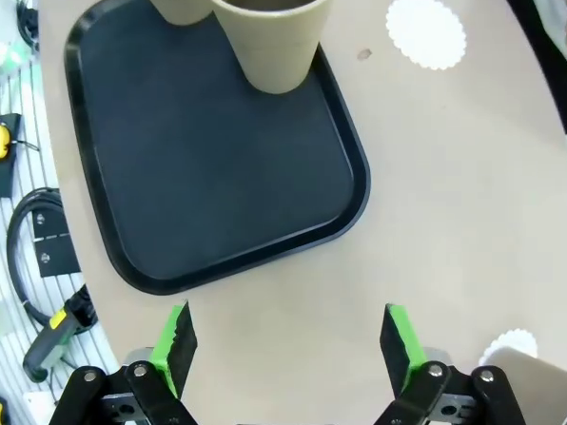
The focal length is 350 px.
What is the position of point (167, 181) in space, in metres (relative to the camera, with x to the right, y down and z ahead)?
(-0.115, -0.031, 0.331)

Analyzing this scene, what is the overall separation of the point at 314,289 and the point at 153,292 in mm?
156

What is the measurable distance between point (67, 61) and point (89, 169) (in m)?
0.14

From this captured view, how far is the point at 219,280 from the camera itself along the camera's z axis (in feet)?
1.06

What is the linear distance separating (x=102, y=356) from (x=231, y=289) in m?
0.28

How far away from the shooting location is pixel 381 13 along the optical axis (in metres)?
0.32

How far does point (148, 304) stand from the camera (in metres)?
0.32

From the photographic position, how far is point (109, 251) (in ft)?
1.04

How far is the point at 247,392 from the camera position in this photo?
0.32m

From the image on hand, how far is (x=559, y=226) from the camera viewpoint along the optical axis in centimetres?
29.2

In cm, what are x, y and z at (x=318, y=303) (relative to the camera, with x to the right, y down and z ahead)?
(3.3, 8.5, 31.4)

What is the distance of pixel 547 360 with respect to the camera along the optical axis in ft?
0.95

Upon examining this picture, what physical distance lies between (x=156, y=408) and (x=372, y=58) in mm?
339

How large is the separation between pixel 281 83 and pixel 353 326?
0.23 meters

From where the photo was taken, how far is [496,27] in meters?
0.30

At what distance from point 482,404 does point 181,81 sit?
357mm

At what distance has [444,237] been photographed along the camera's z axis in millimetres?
308

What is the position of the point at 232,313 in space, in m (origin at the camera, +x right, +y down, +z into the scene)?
(-0.049, 0.097, 0.322)
